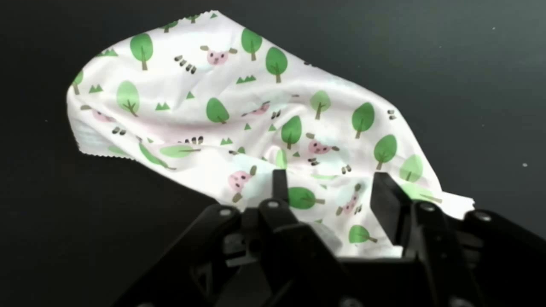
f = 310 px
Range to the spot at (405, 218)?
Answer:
approximately 12.9 cm
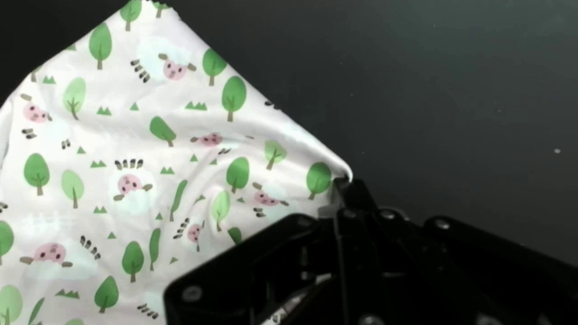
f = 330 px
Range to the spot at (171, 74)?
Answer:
approximately 18.1 cm
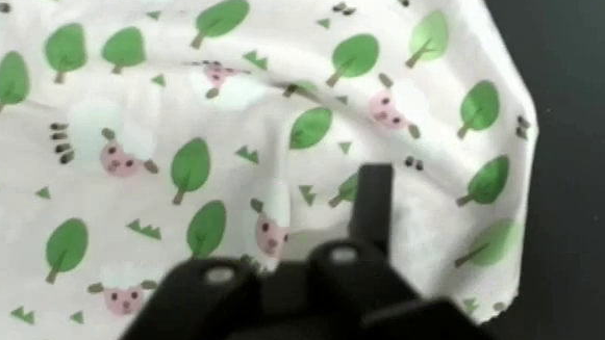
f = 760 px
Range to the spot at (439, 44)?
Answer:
approximately 23.6 cm
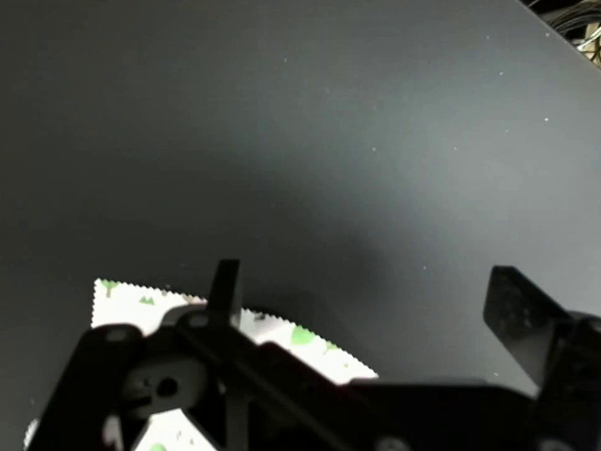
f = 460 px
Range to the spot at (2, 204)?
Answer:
approximately 22.6 cm
